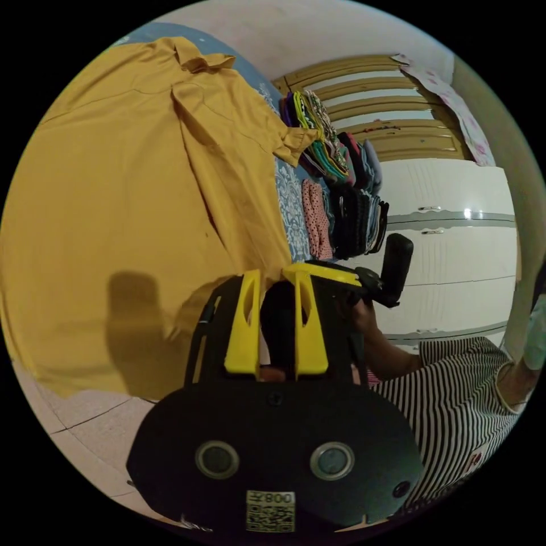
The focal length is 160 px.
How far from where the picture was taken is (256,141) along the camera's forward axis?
14.33 inches

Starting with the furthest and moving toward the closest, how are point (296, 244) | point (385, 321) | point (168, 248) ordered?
point (385, 321)
point (296, 244)
point (168, 248)

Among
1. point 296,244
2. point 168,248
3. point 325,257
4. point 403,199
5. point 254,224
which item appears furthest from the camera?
point 403,199

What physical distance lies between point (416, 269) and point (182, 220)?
1821 millimetres

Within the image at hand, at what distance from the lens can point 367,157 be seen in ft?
2.982

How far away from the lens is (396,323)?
143.3cm

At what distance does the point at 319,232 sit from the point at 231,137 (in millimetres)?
561

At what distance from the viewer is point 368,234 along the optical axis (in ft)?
3.243

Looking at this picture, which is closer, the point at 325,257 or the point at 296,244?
the point at 296,244

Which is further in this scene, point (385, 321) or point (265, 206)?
point (385, 321)

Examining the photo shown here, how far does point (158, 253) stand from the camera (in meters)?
0.181

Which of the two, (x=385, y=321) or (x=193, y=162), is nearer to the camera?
(x=193, y=162)

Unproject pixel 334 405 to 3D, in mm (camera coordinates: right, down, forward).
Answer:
(21, 45, 44)

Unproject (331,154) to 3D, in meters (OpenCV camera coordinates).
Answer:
(0.262, -0.582, 0.592)

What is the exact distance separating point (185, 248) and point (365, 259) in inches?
64.84

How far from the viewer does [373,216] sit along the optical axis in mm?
974

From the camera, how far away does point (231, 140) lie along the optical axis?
0.274 m

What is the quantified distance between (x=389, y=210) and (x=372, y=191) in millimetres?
348

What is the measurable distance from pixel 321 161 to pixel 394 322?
171.1cm

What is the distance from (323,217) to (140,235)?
2.796ft

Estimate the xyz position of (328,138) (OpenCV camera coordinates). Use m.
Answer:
(0.220, -0.580, 0.490)

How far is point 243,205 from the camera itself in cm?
29.6

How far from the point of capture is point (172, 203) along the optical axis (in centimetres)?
19.5
